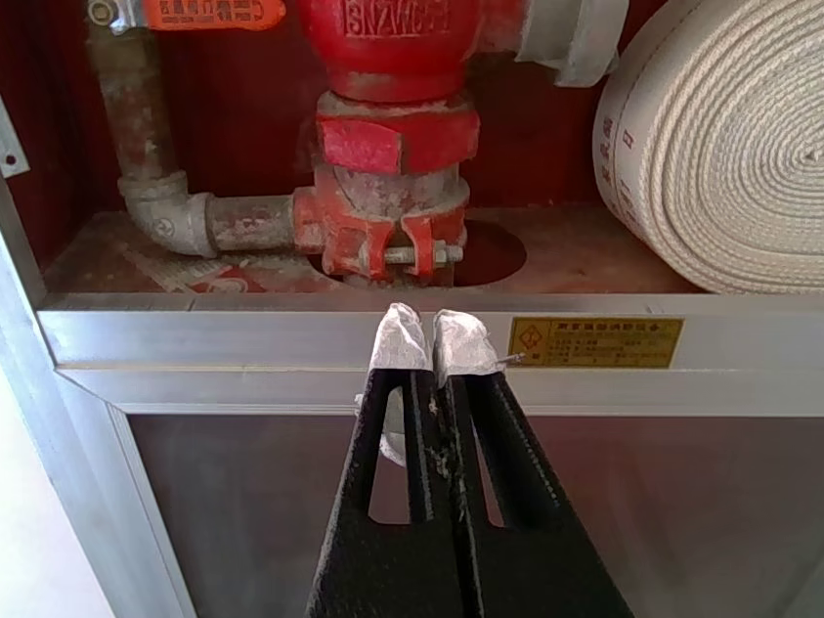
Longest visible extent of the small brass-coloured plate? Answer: 3.6 in
